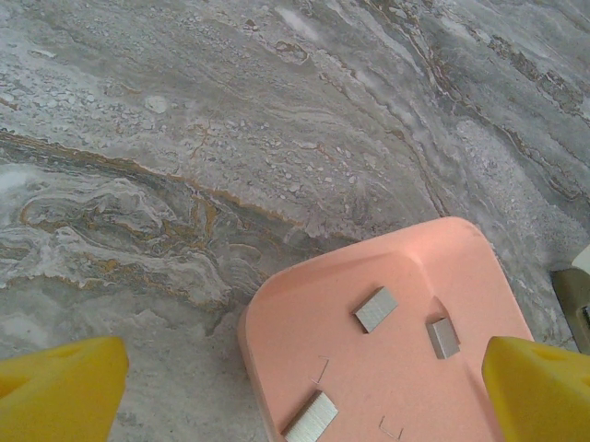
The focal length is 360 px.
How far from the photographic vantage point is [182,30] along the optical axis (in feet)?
0.663

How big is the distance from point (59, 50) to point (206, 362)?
16.3cm

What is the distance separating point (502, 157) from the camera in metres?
0.277

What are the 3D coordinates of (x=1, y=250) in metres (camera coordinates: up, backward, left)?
(-0.011, -0.140, 0.117)

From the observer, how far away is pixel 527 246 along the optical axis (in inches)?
10.12

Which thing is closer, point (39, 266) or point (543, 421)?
point (543, 421)

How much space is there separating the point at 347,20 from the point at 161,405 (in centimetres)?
26.1

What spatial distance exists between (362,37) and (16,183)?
22.8 cm

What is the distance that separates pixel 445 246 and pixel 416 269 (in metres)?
0.024

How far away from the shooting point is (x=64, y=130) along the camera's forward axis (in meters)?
0.162

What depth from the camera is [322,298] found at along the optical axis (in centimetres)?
18.2

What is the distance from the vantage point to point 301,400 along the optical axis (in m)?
0.164

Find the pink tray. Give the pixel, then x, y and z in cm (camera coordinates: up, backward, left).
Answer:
(460, 266), at (-2.4, -19.3, -8.6)

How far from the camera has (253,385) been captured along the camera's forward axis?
6.21 inches

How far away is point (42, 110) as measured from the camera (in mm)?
161

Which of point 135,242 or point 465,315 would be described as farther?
point 465,315

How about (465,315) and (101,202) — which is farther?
(465,315)

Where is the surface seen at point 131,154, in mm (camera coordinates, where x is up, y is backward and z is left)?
(32, -170, 80)
